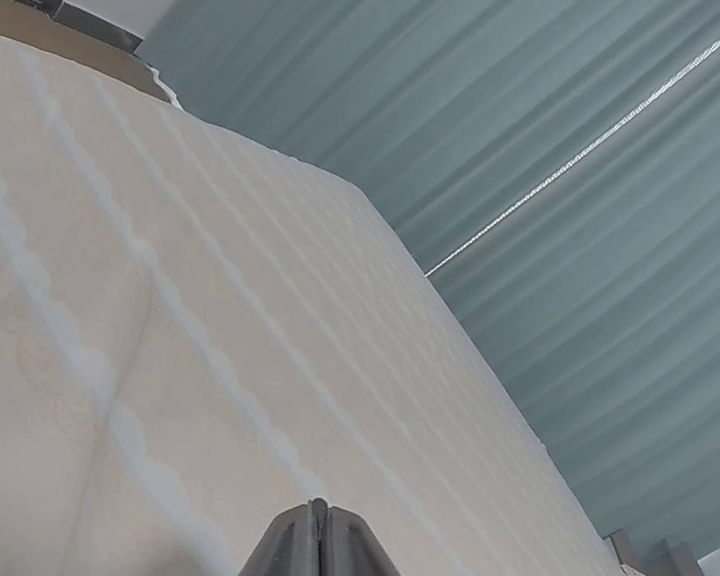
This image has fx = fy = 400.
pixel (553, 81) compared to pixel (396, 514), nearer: pixel (396, 514)
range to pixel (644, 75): 111.8 cm
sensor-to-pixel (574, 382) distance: 128.7 cm
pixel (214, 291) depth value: 25.9 cm
